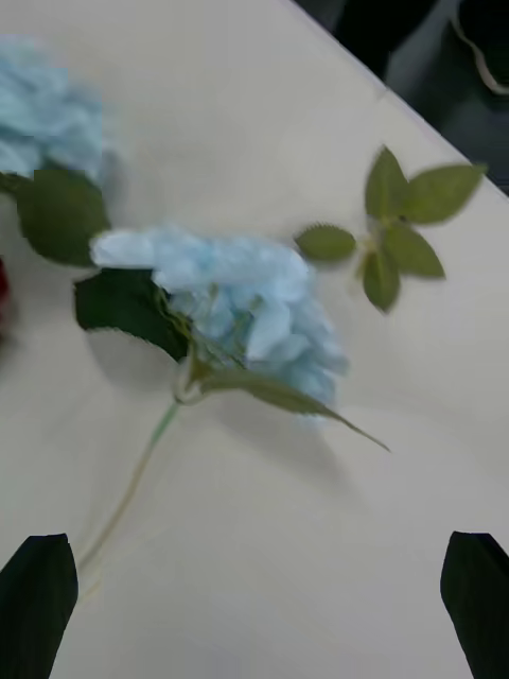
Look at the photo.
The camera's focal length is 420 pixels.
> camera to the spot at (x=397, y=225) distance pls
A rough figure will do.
Roughly 0.31 m from the viewpoint.
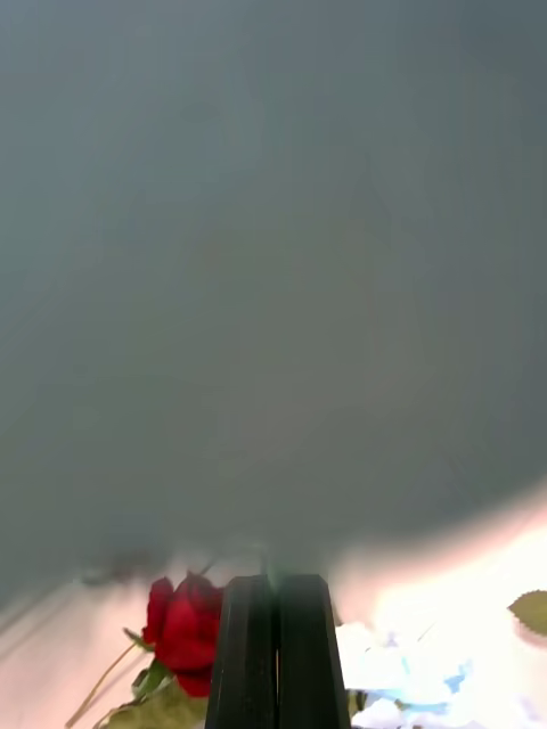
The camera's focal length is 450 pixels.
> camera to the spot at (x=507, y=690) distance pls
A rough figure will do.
Roughly 0.28 m from the viewpoint.
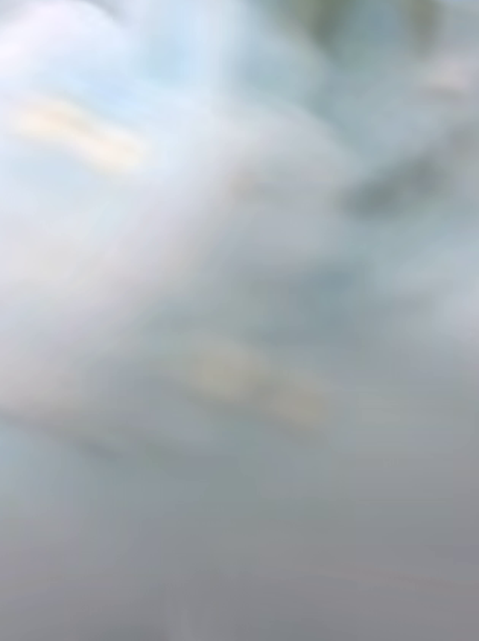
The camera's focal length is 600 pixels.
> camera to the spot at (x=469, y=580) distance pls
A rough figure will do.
Roughly 0.21 m from the viewpoint.
